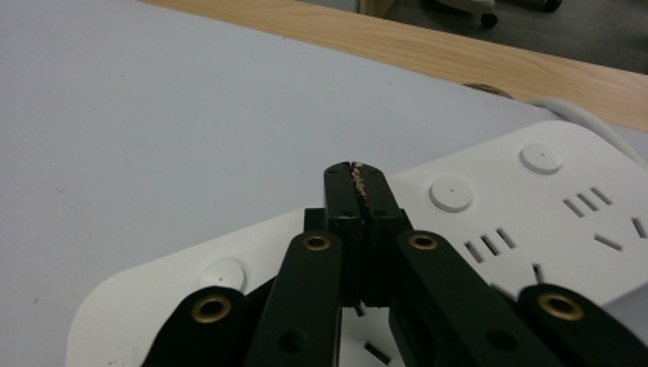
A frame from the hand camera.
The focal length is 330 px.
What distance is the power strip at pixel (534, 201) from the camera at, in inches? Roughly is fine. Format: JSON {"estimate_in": 5}
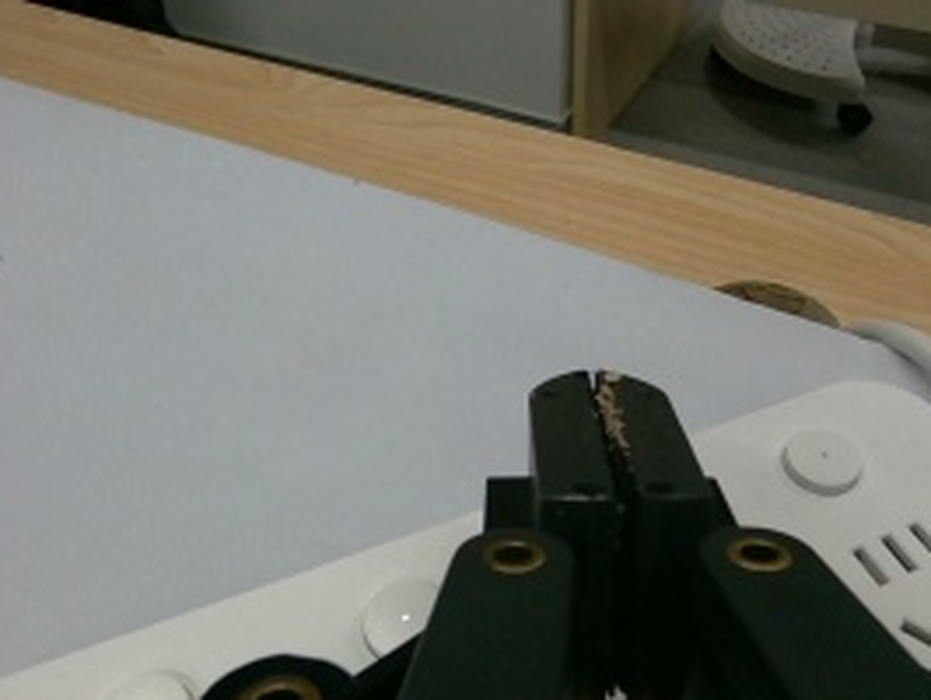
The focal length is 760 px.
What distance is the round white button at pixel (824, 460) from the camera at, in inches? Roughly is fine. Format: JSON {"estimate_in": 6}
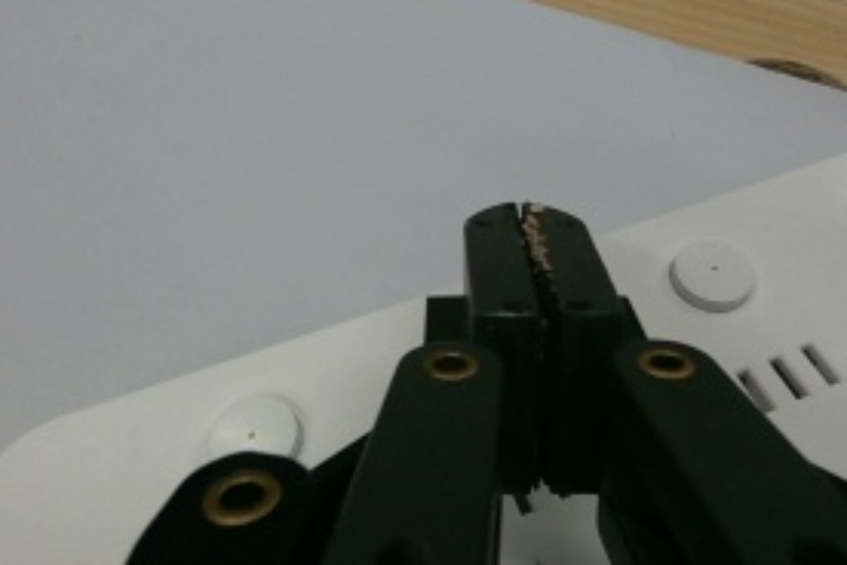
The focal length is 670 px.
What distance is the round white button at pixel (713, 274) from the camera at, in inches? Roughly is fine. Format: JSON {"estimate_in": 5}
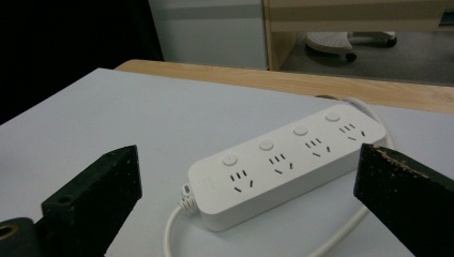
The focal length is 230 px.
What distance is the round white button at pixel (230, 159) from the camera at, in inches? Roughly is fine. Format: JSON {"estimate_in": 9}
